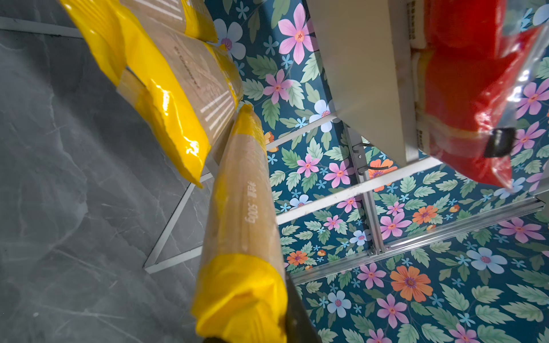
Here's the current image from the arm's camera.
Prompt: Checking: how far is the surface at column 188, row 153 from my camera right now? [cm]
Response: It's 10.3 cm away.

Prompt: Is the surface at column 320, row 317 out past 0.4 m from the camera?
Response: yep

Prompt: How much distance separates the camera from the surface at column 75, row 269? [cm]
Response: The camera is 18.6 cm from the surface at column 75, row 269.

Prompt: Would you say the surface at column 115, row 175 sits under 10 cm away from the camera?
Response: nope

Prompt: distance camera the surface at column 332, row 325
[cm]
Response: The depth is 69.2 cm.

